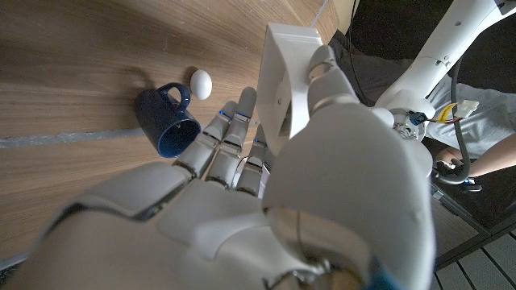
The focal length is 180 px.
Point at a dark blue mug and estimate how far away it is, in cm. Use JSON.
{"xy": [160, 107], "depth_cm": 30.6}
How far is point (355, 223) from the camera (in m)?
0.051
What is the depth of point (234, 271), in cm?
5.1
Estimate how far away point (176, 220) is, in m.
0.058
